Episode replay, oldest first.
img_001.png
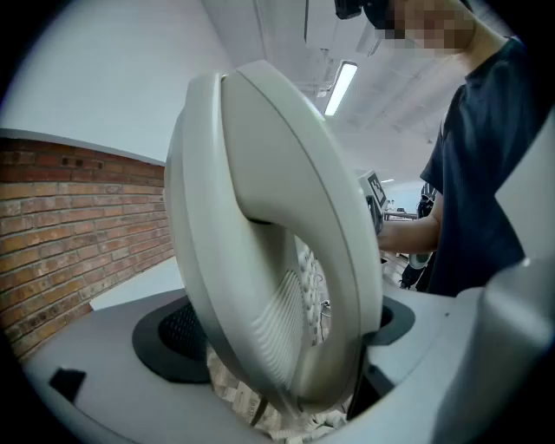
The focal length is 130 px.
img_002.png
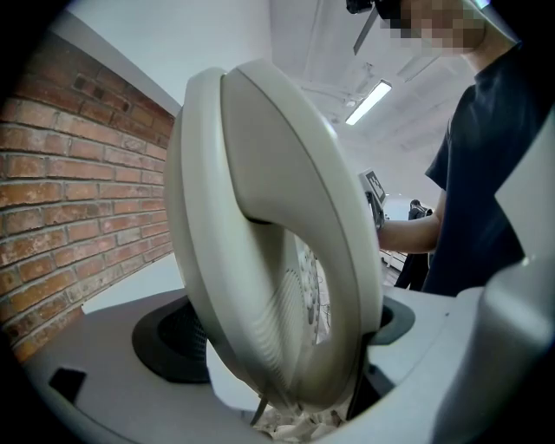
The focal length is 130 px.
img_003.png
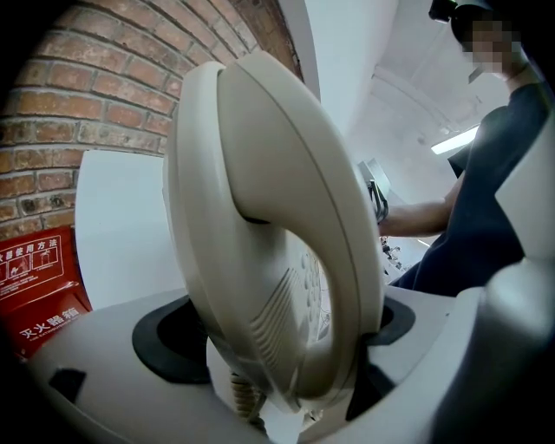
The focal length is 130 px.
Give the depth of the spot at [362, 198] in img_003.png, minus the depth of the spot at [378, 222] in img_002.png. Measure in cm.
-11.3cm

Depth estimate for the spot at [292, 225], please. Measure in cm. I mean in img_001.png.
6.4cm

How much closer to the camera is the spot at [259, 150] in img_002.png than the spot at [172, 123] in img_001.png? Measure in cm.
54.9cm

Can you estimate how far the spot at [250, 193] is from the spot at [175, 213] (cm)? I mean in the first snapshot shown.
4.0cm

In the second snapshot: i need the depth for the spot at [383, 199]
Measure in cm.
18.0cm

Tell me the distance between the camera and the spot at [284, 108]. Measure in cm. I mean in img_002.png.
4.7cm

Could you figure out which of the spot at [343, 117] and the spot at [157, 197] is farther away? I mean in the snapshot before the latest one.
the spot at [343, 117]

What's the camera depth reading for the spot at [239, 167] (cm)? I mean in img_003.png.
5.3cm

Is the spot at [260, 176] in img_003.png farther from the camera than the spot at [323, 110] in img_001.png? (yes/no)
no

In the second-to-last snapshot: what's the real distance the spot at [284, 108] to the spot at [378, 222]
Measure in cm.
18.3cm

